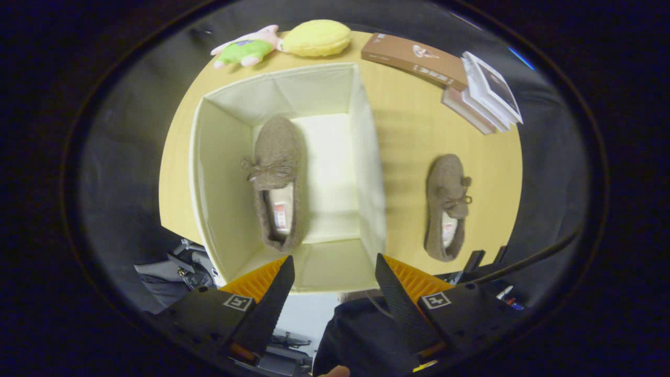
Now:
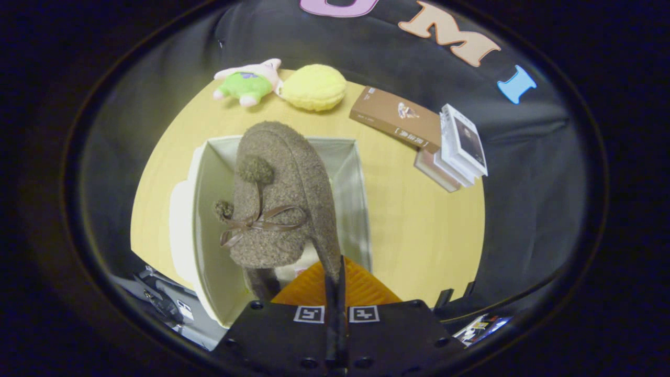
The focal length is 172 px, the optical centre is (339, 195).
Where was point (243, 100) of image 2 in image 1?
[244, 61]
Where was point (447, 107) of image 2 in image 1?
[468, 54]
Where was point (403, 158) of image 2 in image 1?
[428, 95]
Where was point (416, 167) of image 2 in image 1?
[443, 103]
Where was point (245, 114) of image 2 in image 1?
[251, 73]
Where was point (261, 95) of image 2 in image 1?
[262, 54]
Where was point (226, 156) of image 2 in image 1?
[228, 106]
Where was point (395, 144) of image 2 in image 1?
[417, 81]
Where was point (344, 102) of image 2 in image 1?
[352, 46]
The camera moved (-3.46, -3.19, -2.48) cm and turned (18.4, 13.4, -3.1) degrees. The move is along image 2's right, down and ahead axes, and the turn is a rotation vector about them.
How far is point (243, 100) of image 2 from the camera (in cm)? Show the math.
Same point in image 1: (244, 61)
Lens distortion: too large to triangulate
Depth ≈ 30.2 cm
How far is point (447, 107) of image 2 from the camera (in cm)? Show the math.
Same point in image 1: (468, 54)
Lens distortion: too large to triangulate
Depth ≈ 45.3 cm
